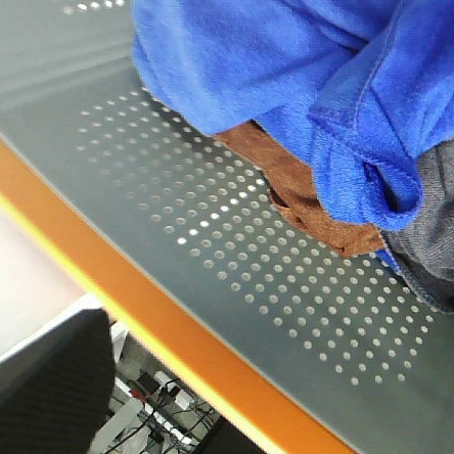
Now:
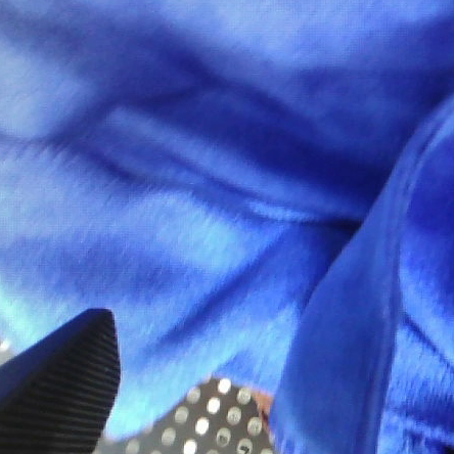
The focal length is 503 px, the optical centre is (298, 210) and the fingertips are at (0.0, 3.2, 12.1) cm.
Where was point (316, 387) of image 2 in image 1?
[333, 91]
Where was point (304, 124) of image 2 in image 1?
out of view
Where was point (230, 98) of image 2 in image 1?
out of view
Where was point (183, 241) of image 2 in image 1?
[279, 33]
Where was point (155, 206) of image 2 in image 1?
[270, 9]
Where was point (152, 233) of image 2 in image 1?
[265, 23]
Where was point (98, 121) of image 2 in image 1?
out of view
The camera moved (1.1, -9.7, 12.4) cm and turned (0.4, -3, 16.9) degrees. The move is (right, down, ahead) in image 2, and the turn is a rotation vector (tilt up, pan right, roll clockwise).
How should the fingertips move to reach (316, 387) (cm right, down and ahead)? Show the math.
Same point in image 1: (333, 91)
Lens distortion: small
With the camera's turn undone = (333, 91) rotated by (-0.4, 3, -16.9) degrees = (323, 85)
Shift in y = 85 - 387 = -302 px
Pixels from centre = 85 - 210 = -125 px
Depth = (focal length * move down - pixels from centre * move ahead) / shift = (503 * (-9.7) - (-125) * 12.4) / (-302) = (-4879.1 - (-1550)) / (-302) = -3329.1 / (-302) = 11.0 cm
Right of the camera = (x - centre x) * depth / focal length = (316 - 298) * 11.0 / 503 = 0.4 cm
Down from the camera = (y - centre y) * depth / focal length = (387 - 210) * 11.0 / 503 = 3.9 cm
Offset = (right, down, depth) - fingertips = (0.4, 3.9, 11.0) - (0.0, 3.2, 12.1) = (0.4, 0.7, -1.1) cm
Would closing now pinch that exact spot? yes
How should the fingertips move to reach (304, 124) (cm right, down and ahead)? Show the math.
Same point in image 1: out of view, so can't triangulate
Depth: about 13.9 cm
Right of the camera = (x - centre x) * depth / focal length = (304 - 298) * 13.9 / 503 = 0.2 cm
Down from the camera = (y - centre y) * depth / focal length = (124 - 210) * 13.9 / 503 = -2.4 cm
Offset = (right, down, depth) - fingertips = (0.2, -2.4, 13.9) - (0.0, 3.2, 12.1) = (0.2, -5.6, 1.8) cm
Would closing now pinch that exact spot? no
